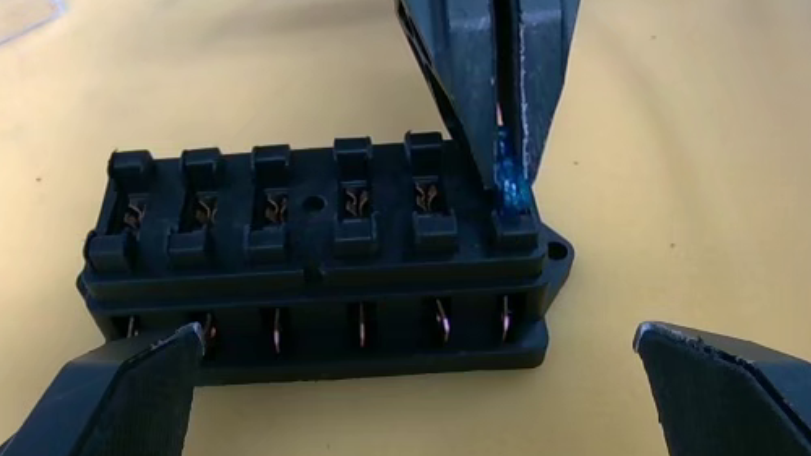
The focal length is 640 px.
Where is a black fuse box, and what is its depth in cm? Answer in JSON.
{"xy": [351, 258], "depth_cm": 12.2}
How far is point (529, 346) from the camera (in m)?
0.13
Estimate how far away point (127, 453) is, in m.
0.07
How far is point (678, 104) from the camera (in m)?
0.17
